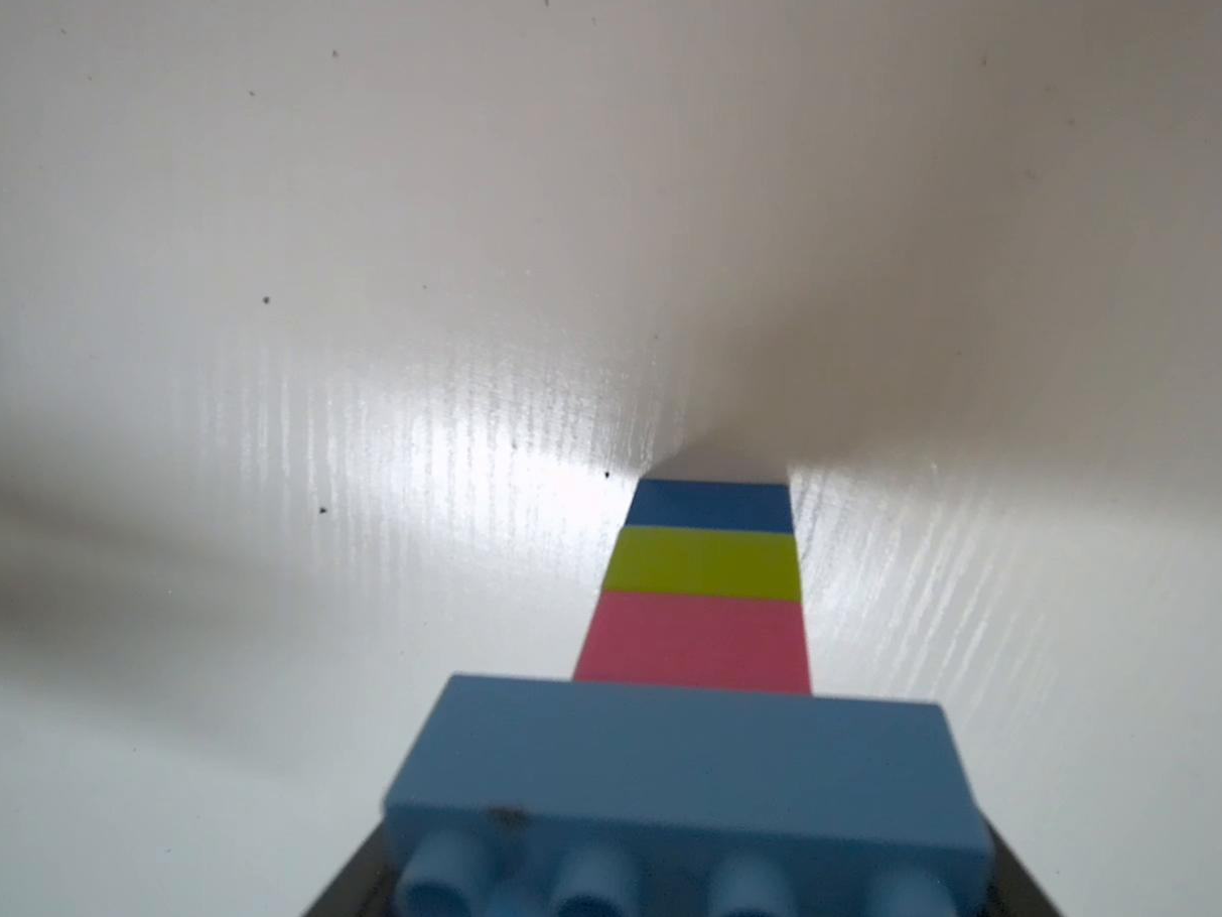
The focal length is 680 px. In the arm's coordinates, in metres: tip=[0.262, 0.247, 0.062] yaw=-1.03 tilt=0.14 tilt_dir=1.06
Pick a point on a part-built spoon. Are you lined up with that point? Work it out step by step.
Part-built spoon: pixel (700, 581)
Going straight down, the gripper lands at: (670, 828)
Gap right in the picture: about 0.003 m
Gap up in the picture: about 0.025 m
Picture right, in the arm's axes = (cos(yaw), sin(yaw)) = (cos(-1.03), sin(-1.03)) = (0.515, -0.857)
Picture up, in the arm's axes = (-sin(yaw), cos(yaw)) = (0.857, 0.515)
Move = gap right * picture right + gap up * picture up = 0.003 * (0.515, -0.857) + 0.025 * (0.857, 0.515) = (0.023, 0.010) m
Goal = tip + move = (0.262, 0.247) + (0.023, 0.010) = (0.285, 0.257) m
Length of the move = sqrt(0.023^2 + 0.010^2) = 0.025 m
Lined up (within 0.02 m)? 0.025 >= 0.02, so no
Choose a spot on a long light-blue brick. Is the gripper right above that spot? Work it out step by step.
Long light-blue brick: pixel (684, 778)
Going straight down, the gripper lands at: (670, 828)
Gap right in the picture: about 0.003 m
Gap up in the picture: about 0.030 m
Picture right, in the arm's axes = (cos(yaw), sin(yaw)) = (cos(-1.03), sin(-1.03)) = (0.515, -0.857)
Picture up, in the arm's axes = (-sin(yaw), cos(yaw)) = (0.857, 0.515)
Move = gap right * picture right + gap up * picture up = 0.003 * (0.515, -0.857) + 0.030 * (0.857, 0.515) = (0.027, 0.013) m
Goal = tip + move = (0.262, 0.247) + (0.027, 0.013) = (0.289, 0.260) m
Length of the move = sqrt(0.027^2 + 0.013^2) = 0.030 m
Lined up (within 0.02 m)? 0.030 >= 0.02, so no
